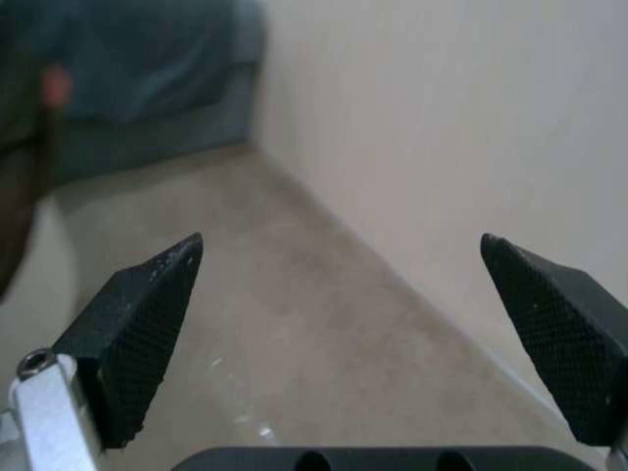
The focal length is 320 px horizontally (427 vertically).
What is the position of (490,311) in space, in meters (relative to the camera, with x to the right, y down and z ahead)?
(0.324, 0.103, 0.583)

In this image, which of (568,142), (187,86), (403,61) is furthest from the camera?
(187,86)

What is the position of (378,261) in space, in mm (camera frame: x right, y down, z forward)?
(140, 41, 699)

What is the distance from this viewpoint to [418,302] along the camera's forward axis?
2.186ft

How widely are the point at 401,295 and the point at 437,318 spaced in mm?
79

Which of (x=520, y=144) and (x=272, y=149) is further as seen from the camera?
(x=272, y=149)

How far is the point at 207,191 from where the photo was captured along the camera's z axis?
2.468 feet

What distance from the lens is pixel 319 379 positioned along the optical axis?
512 mm

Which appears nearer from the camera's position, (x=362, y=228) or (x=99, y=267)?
(x=99, y=267)

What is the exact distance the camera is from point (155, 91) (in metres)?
0.624

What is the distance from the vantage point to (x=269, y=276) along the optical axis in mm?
636

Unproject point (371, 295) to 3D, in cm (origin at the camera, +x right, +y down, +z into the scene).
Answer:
(12.1, 9.2, 67.6)

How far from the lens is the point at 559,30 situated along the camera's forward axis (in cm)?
41.7

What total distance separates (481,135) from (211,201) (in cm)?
55.8

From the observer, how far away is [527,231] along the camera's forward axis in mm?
508

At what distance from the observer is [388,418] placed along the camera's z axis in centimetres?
49.8

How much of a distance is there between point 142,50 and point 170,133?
15.6cm

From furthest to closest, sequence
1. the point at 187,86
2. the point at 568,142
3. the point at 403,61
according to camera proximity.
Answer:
the point at 187,86 > the point at 403,61 > the point at 568,142

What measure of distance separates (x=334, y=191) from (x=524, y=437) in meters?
0.492

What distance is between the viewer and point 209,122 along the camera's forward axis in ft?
2.627

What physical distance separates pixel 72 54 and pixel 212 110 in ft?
1.068

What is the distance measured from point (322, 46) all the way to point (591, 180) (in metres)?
0.470

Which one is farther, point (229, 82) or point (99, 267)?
point (229, 82)
